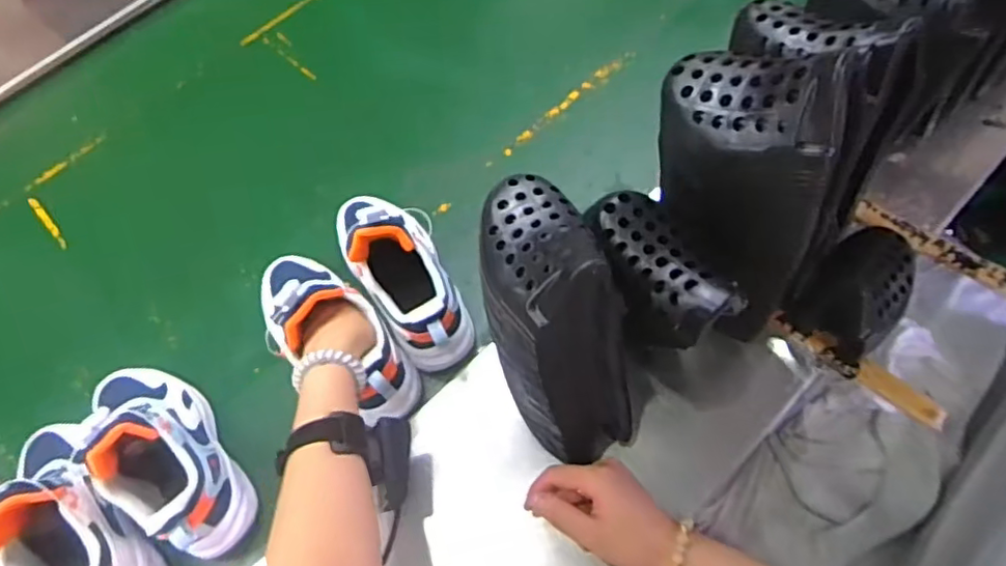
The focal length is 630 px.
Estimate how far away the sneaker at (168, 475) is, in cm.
58.5
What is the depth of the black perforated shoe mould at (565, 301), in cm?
48.5
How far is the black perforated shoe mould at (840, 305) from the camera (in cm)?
55.2
